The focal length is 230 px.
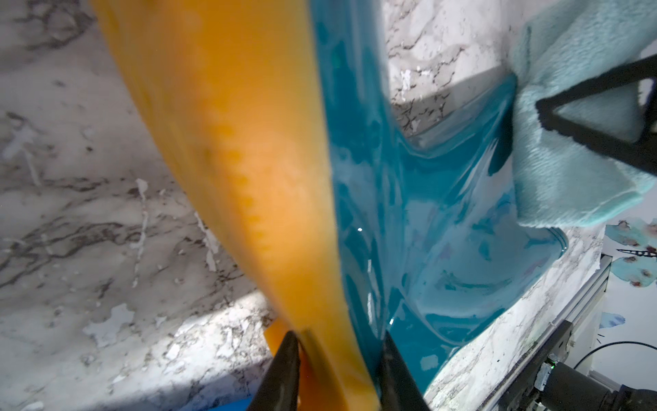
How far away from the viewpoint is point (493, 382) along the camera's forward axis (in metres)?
0.288

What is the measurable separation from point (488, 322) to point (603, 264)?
0.428 metres

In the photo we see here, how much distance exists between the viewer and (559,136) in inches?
5.78

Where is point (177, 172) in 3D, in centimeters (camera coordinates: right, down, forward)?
(-6.0, -1.4, 8.9)

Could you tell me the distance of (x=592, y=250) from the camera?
0.406 m

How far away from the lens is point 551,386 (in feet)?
1.027

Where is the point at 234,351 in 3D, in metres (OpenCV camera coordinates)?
(-0.049, 0.068, 0.117)

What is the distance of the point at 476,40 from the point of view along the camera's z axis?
16.4 centimetres

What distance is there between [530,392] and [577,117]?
355 millimetres

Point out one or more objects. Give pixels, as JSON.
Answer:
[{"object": "orange sole", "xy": [230, 160]}]

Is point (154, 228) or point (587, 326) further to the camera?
point (587, 326)

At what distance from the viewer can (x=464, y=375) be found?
0.245 metres

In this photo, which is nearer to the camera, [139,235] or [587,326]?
[139,235]

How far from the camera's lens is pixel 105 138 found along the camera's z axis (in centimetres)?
8.2

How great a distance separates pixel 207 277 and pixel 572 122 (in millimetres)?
224

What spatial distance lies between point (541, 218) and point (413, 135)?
9.7 cm

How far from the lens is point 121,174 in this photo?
8.5 cm

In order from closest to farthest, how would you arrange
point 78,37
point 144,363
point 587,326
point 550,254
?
point 78,37 < point 144,363 < point 550,254 < point 587,326
